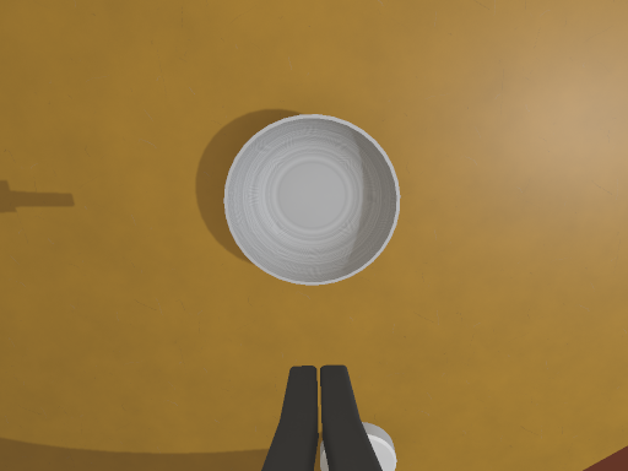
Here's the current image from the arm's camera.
Compute the depth of the point at 415,92 in camera coordinates. Use cm. Answer in a sentence.
Answer:
The distance from the camera to the point at 415,92 is 33.9 cm.
Compute the depth of the bowl @ 312,199 in camera coordinates. Use cm. Answer in a sentence.
Answer:
The distance from the camera to the bowl @ 312,199 is 36.7 cm.
Compute the depth of the point at 293,363 in camera coordinates. Use cm. Answer in a sentence.
Answer:
The distance from the camera to the point at 293,363 is 43.3 cm.
Compute the depth of the point at 10,377 in camera coordinates. Use cm. Answer in a sentence.
Answer:
The distance from the camera to the point at 10,377 is 44.0 cm.
Compute the depth of the point at 16,98 in camera coordinates. Use cm. Answer in a sentence.
Answer:
The distance from the camera to the point at 16,98 is 34.2 cm.
Compute the depth of the point at 407,118 in camera coordinates. Use cm. Answer in a sentence.
Answer:
The distance from the camera to the point at 407,118 is 34.6 cm.
